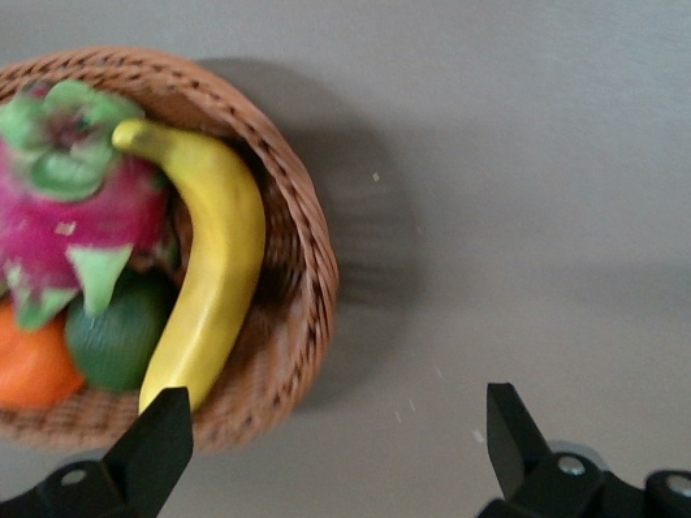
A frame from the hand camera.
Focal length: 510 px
If the gripper stays perfectly still, does the basket @ (272,366) have to move to the right to line up with it? yes
What vertical direction in the picture is the basket @ (272,366) from the banana, up or down? down
Does the gripper move away from the banana when it travels right? yes
